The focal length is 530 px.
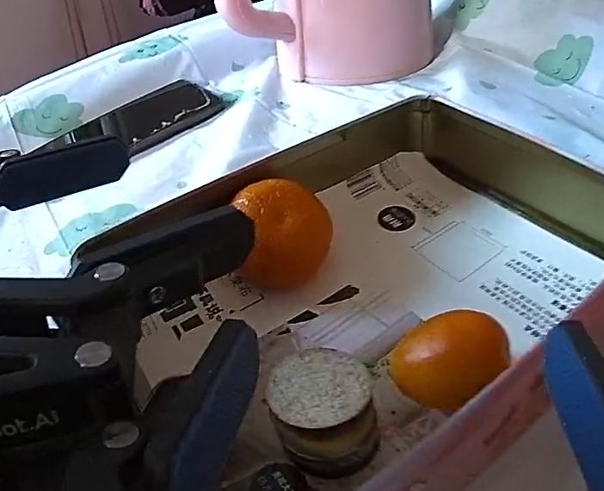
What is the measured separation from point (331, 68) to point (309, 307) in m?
0.24

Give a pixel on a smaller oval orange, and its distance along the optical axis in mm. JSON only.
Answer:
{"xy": [449, 358], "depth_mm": 158}

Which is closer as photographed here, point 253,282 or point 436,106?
point 253,282

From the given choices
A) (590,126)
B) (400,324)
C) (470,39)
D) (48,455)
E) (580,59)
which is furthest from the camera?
(470,39)

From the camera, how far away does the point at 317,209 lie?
22.2 cm

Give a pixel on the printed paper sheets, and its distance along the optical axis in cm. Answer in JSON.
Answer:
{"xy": [462, 239], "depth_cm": 24.2}

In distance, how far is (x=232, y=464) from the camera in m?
0.17

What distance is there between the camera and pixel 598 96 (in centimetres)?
33.9

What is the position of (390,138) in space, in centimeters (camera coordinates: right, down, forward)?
(4.6, -5.7, 27.3)

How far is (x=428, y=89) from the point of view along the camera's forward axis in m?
0.36

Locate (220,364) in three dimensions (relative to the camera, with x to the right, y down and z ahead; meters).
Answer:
(-0.017, 0.024, 0.105)

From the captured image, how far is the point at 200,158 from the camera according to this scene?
13.13 inches

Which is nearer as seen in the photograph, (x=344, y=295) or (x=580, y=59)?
(x=344, y=295)

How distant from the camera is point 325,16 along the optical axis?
37.4 centimetres

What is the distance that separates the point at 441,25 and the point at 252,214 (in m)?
0.33

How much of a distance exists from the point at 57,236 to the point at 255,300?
14.2 centimetres

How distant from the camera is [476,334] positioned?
0.16 metres

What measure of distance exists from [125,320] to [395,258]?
0.502ft

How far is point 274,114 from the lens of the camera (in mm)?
367
